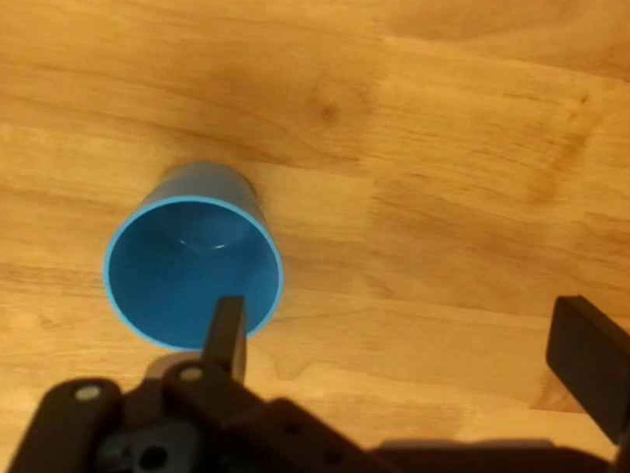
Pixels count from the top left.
I need to know: is the point at (217, 38) nearer the camera than the point at (329, 328) is?
Yes
Please estimate how far the point at (497, 322) lies from the point at (253, 32). Tell me briefly.
23.3 cm or so.
Please tell me the depth of the point at (497, 322) as seen from the camera. Tell me briefly.
It's roughly 37.2 cm from the lens.
Depth of the point at (368, 213) from the viewer? Tell me briefly.
That's 33.0 cm.
Estimate depth: the point at (253, 32). Tell me briefly.
Roughly 28.2 cm.
